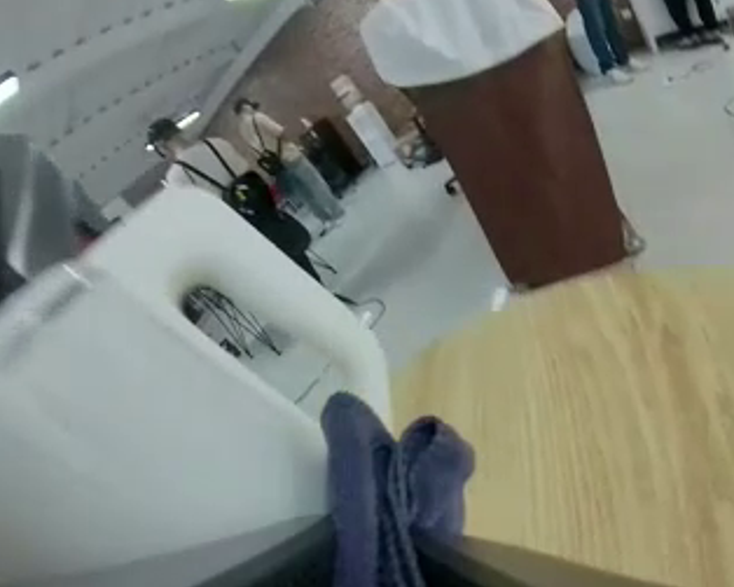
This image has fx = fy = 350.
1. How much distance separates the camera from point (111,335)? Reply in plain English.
Point (111,335) sits 0.100 m from the camera.
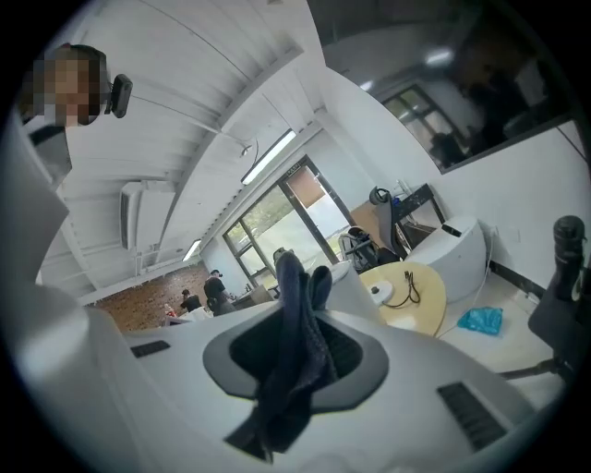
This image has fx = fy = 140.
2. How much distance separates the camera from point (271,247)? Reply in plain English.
Point (271,247) sits 3.539 m from the camera.
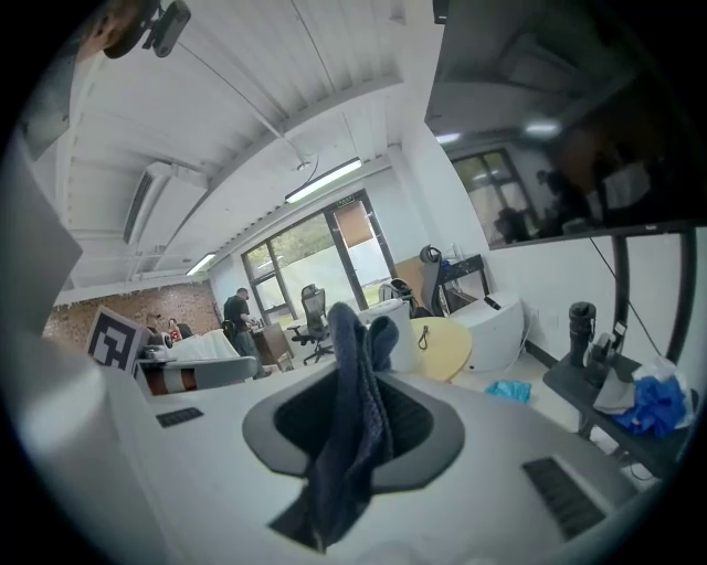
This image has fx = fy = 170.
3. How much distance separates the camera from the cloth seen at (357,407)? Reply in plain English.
The cloth seen at (357,407) sits 0.082 m from the camera.
